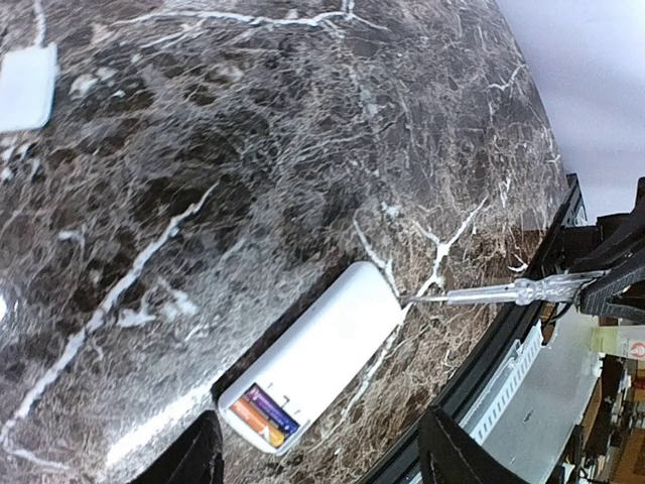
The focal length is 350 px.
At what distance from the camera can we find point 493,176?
0.343 m

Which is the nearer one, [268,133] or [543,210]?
[268,133]

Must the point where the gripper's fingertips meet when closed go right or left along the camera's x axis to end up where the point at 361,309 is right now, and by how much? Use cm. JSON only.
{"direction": "right", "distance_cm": 2.7}

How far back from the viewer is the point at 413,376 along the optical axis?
0.862 ft

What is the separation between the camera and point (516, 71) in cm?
42.0

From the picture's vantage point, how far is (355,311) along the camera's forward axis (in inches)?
8.29

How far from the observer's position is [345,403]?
8.89 inches

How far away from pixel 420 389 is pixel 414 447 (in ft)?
0.188

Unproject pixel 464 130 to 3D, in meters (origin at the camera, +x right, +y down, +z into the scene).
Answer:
(0.153, -0.115, 0.318)

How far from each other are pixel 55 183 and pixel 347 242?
182 millimetres

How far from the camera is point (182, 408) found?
0.170 metres

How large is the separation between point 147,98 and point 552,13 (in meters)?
0.633

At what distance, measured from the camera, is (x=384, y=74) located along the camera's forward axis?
26.2cm

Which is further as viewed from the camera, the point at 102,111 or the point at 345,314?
the point at 345,314

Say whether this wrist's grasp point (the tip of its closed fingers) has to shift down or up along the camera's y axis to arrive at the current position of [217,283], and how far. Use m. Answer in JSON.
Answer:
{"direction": "up", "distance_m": 0.032}

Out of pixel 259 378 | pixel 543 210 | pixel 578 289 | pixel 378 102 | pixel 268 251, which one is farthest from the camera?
pixel 543 210

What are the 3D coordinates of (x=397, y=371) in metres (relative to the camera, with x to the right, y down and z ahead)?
(0.065, 0.100, 0.253)

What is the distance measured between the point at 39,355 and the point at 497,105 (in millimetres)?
493

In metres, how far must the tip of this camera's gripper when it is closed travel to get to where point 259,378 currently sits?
0.095

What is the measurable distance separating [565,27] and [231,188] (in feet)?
2.027

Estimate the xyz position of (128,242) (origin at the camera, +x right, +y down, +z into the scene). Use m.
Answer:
(-0.096, 0.000, 0.161)

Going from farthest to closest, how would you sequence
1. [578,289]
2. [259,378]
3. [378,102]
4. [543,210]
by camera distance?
[543,210] → [378,102] → [259,378] → [578,289]

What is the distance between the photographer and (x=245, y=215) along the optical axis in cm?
19.6

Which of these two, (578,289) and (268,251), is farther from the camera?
(268,251)

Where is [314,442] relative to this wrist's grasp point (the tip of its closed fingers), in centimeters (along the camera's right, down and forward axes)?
(-0.2, 8.3, 11.9)

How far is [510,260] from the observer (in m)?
0.354

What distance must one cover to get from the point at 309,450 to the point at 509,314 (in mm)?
276
